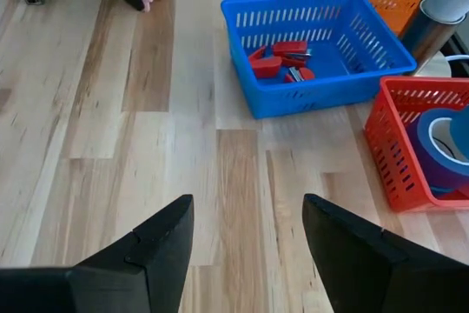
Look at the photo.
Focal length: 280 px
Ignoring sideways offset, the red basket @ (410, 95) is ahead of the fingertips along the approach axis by 15.6 centimetres.
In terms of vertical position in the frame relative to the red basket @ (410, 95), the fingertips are further down.
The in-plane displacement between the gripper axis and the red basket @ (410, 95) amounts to 15.3 centimetres right and 2.0 centimetres up.
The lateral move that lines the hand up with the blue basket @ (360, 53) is 13.2 centimetres right.
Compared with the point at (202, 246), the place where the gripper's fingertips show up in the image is higher.
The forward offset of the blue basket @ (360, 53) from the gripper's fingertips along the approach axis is 22.1 centimetres.
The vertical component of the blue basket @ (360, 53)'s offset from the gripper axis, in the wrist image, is 5.4 centimetres up.
